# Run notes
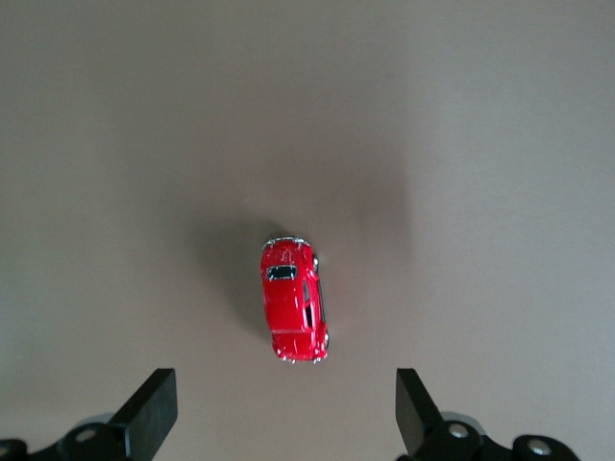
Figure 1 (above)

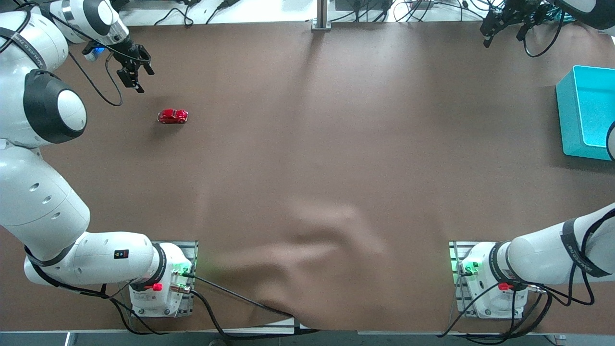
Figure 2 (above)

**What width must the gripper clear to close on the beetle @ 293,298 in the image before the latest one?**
I'd estimate 4.7cm.

